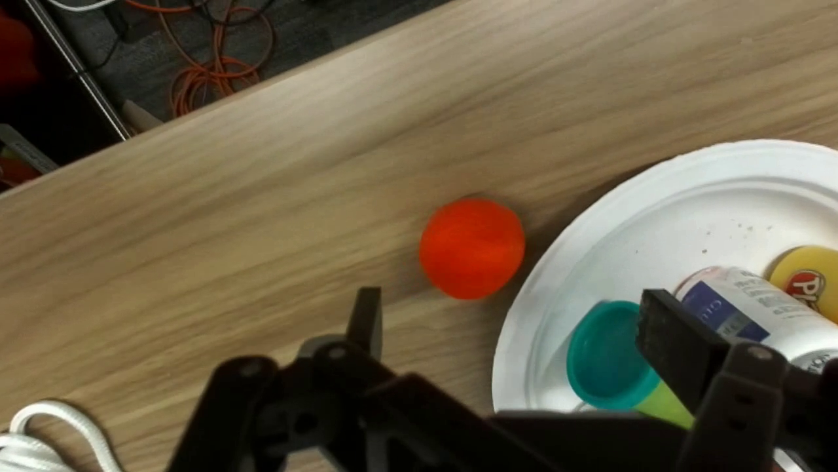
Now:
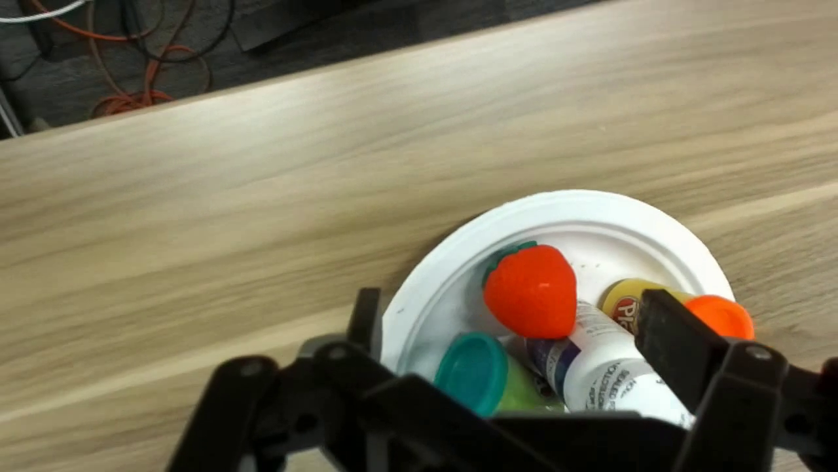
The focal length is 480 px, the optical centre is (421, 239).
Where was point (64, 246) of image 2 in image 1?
[174, 246]
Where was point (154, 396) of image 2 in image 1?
hidden
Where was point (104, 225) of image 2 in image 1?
[207, 222]
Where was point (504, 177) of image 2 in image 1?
[626, 120]
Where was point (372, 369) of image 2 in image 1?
on the gripper
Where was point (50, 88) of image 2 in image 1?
[132, 70]
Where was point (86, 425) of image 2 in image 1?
hidden
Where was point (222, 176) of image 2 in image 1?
[313, 159]
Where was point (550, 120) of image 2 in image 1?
[683, 42]
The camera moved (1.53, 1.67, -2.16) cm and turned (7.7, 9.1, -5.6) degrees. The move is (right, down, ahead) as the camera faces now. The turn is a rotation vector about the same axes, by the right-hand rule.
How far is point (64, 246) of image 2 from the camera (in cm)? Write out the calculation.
In image 1: (174, 246)
Lens distortion: small
Corrected for the turn = (174, 246) rotated by (-7.7, -9.1, 5.6) degrees = (63, 284)
Disparity in y = 284 - 246 = 38 px
Pixels from centre = 284 - 239 = 45 px
Depth = (focal length · move down - pixels from centre · move ahead) / disparity = (480 · 1.67 - 45 · (-2.16)) / 38 = (801.6 - (-97.2)) / 38 = 898.8 / 38 = 23.7 cm
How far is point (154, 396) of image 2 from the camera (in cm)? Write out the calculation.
In image 1: hidden, so can't triangulate
Estimated depth ≈ 25.1 cm
